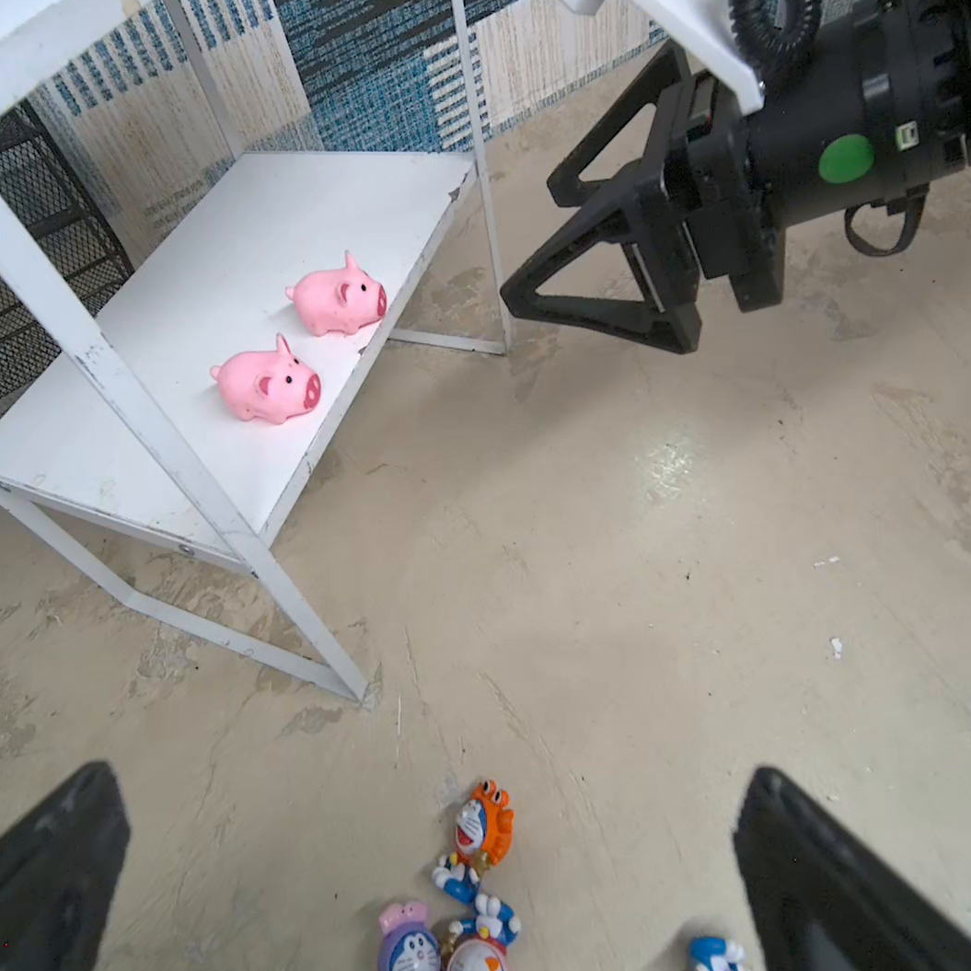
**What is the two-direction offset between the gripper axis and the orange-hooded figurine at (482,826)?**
Right by 2.5cm, then down by 20.3cm.

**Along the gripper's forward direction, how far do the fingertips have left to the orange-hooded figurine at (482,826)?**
Roughly 13.2cm.

